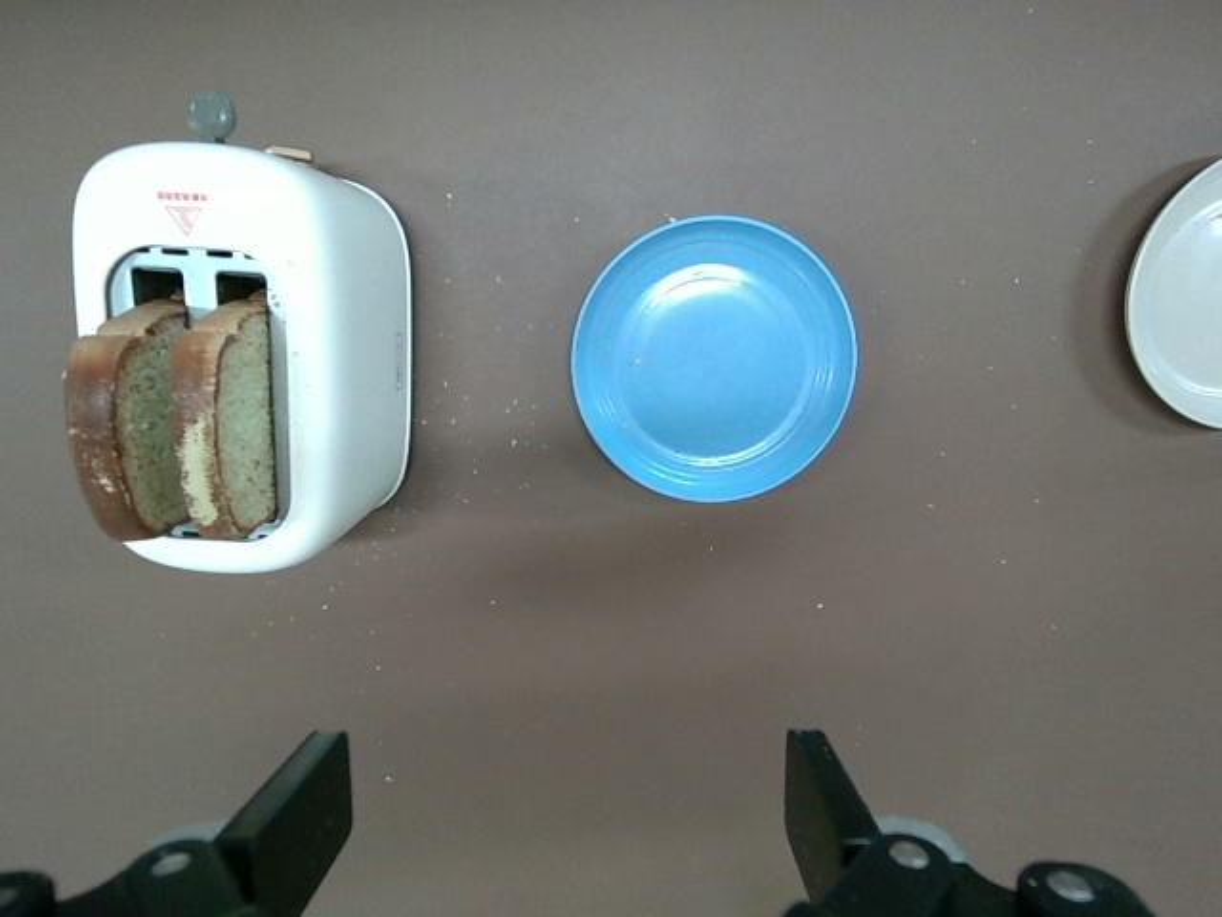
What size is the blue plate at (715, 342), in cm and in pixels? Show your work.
Real size ≈ 19.7 cm
Edges: (714, 216), (714, 501)
Size in the image = 501 - 216 = 285 px
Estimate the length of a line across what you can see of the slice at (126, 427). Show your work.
Real size ≈ 10.5 cm
Edges: (126, 312), (126, 539)
Size in the image = 539 - 312 = 227 px
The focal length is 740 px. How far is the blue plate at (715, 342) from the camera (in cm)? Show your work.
Distance from the camera = focal length × real size / size in the image = 740 × 19.7 / 285 = 51.2 cm
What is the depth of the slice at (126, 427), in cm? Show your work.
Distance from the camera = focal length × real size / size in the image = 740 × 10.5 / 227 = 34.2 cm
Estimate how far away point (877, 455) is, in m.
0.556
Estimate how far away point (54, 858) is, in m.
0.622
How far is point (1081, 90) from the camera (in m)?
0.500
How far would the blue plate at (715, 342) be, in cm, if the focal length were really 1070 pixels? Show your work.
Distance from the camera = focal length × real size / size in the image = 1070 × 19.7 / 285 = 74.0 cm
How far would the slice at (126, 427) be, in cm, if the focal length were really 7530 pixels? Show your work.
Distance from the camera = focal length × real size / size in the image = 7530 × 10.5 / 227 = 348.3 cm
